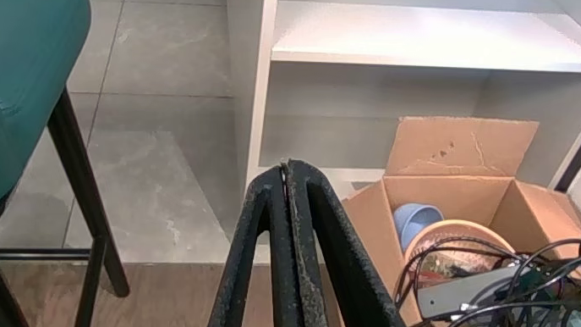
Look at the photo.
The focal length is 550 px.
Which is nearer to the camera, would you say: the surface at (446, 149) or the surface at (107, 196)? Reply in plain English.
Pretty sure it's the surface at (446, 149).
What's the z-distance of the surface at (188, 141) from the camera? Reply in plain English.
133.6 cm, roughly.
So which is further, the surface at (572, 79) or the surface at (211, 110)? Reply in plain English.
That would be the surface at (211, 110).
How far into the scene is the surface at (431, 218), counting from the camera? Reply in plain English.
The camera is 98.1 cm from the surface at (431, 218).
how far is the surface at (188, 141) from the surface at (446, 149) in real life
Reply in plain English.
It's about 64.5 cm.
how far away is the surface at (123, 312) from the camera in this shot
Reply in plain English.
94.6 cm, roughly.
